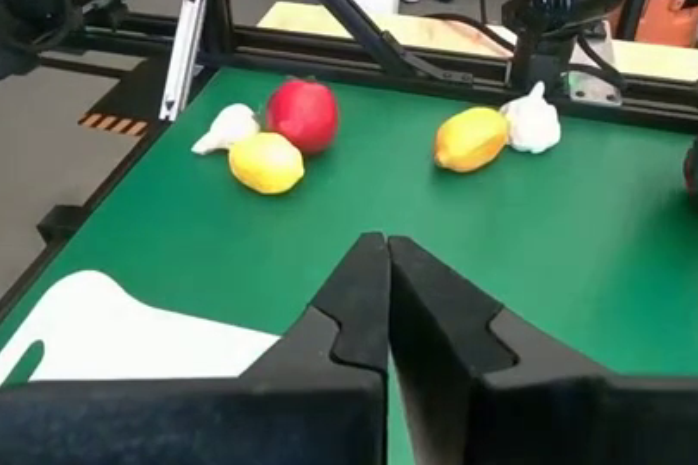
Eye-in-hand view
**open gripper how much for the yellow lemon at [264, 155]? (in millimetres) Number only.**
63

